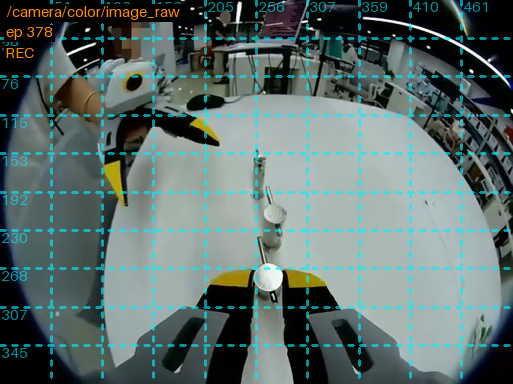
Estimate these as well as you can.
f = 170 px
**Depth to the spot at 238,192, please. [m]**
0.233 metres

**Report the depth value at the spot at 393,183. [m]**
0.266 metres

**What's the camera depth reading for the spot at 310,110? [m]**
0.425 metres

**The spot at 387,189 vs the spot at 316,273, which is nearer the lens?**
the spot at 316,273

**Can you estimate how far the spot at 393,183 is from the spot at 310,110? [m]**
0.298 metres

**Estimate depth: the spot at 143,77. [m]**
0.126 metres

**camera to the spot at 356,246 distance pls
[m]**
0.189 metres

